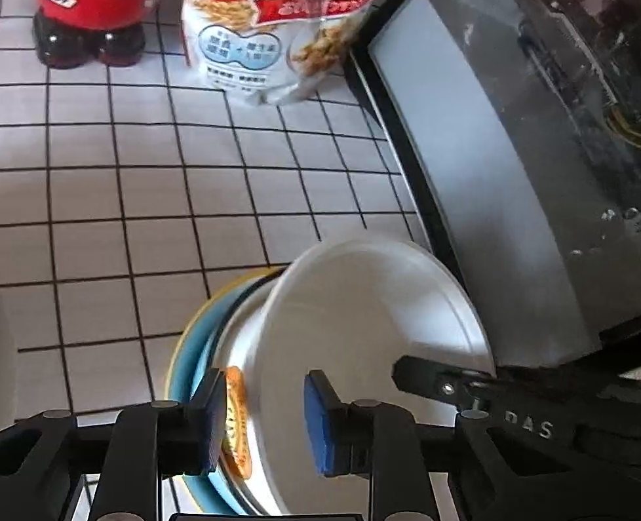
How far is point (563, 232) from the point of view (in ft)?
0.983

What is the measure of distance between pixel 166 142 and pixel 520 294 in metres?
0.274

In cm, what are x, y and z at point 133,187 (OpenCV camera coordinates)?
(-12.3, -4.9, 30.8)

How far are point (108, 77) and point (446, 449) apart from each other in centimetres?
35.4

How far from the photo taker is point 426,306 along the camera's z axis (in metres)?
0.210

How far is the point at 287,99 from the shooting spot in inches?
15.93

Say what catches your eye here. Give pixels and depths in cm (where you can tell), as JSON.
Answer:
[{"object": "white bowl", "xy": [354, 316]}, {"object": "blue plate", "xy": [196, 356]}, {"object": "checked tablecloth", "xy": [104, 172], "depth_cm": 30.1}, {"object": "glass-sided computer case", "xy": [622, 94]}]

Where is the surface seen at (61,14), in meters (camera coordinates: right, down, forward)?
(-0.167, -0.166, 0.265)

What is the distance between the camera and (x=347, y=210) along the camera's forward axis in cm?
39.6

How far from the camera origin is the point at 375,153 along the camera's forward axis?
445mm

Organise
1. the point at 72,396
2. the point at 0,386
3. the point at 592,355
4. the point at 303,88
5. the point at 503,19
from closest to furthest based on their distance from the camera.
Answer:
the point at 0,386
the point at 72,396
the point at 592,355
the point at 503,19
the point at 303,88

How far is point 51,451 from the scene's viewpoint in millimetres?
71

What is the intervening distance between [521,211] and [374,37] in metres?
0.228

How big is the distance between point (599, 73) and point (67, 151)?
0.354 metres

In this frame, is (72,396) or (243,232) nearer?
(72,396)

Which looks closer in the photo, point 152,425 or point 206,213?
point 152,425

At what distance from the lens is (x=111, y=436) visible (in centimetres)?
8.1

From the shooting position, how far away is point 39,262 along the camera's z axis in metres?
0.257
